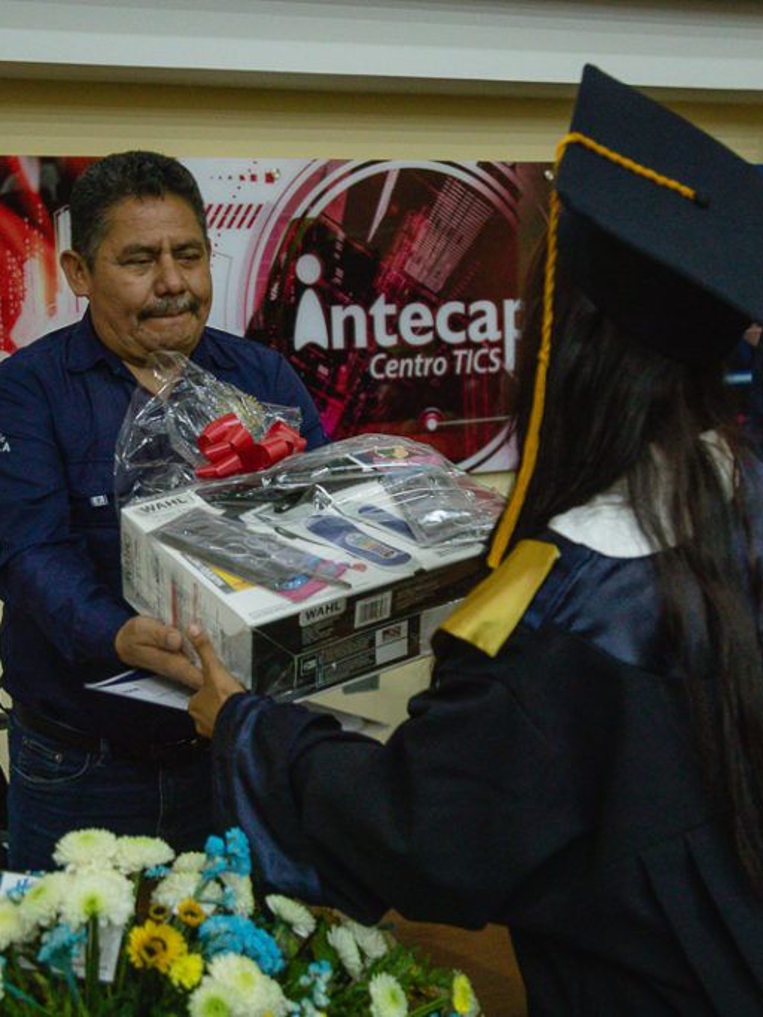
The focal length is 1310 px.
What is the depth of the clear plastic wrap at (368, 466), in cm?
162.0
